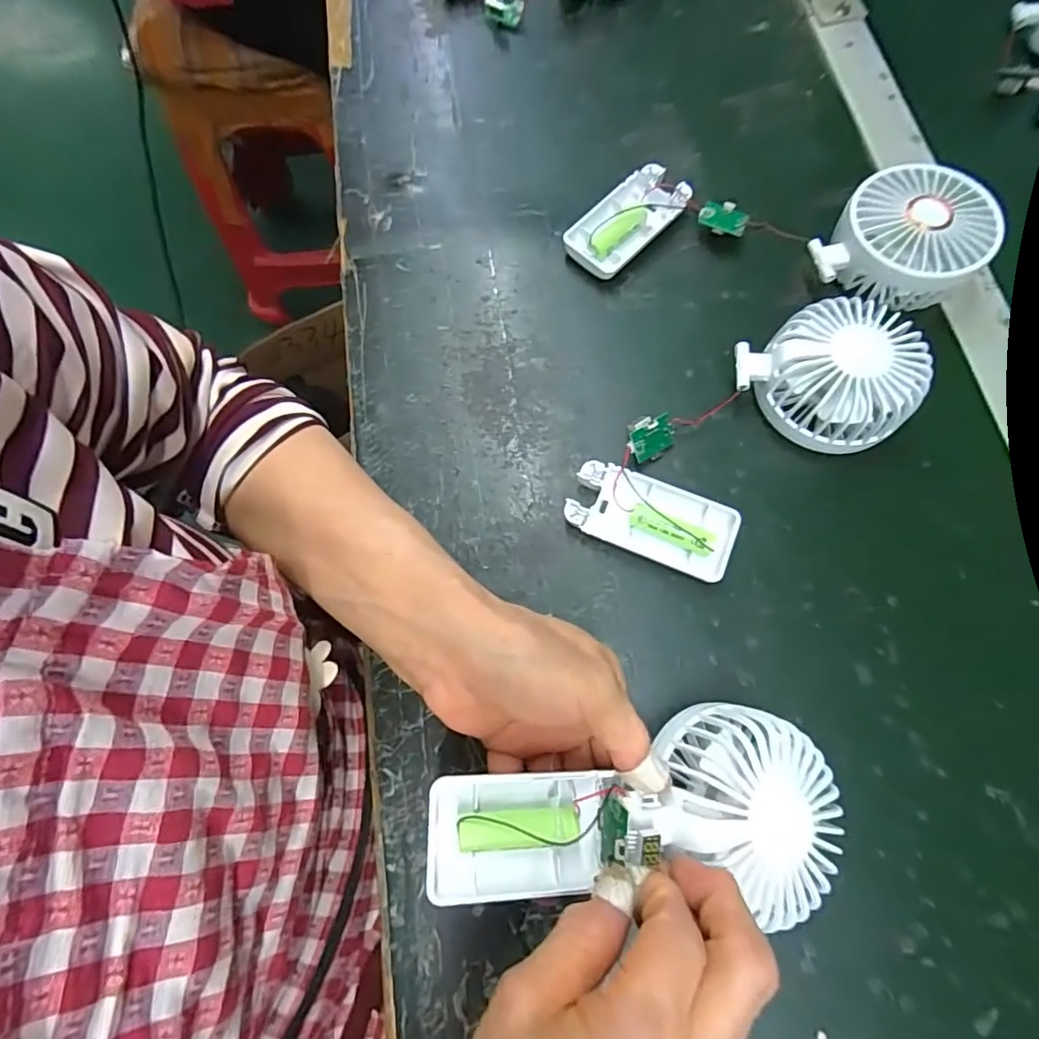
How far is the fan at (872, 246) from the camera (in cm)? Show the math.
Edges: (562, 236), (1004, 236)
Real span: about 29.4 cm
Span in pixels = 1004 - 562 = 442 px
Focal length: about 550 px
Distance = focal length * real span / span in pixels = 550 * 29.4 / 442 = 36.6 cm
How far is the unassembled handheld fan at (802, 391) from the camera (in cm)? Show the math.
Edges: (622, 547), (900, 313)
Real span: about 21.1 cm
Span in pixels = sqrt((900 - 622)^2 + (547 - 313)^2) = 363 px
Distance = focal length * real span / span in pixels = 550 * 21.1 / 363 = 32.0 cm
